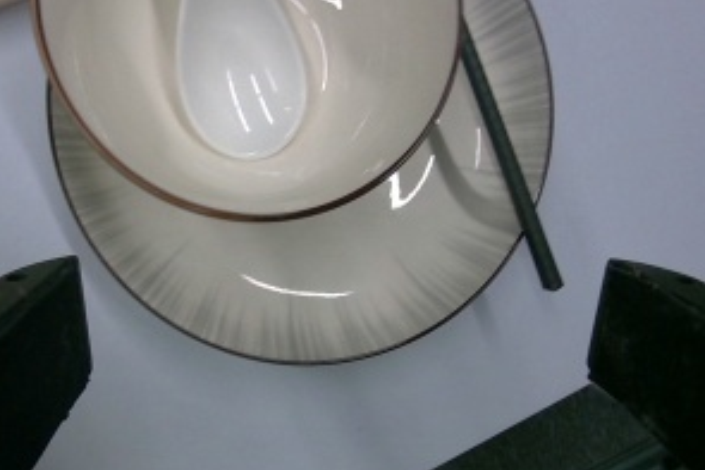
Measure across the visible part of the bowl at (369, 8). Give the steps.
Actual span ≈ 10.5 cm
Edge pixels: (56, 89), (448, 89)
Apparent span = 448 − 56 = 392 px
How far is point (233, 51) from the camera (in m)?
0.176
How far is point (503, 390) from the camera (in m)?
0.234
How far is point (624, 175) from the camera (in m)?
0.235
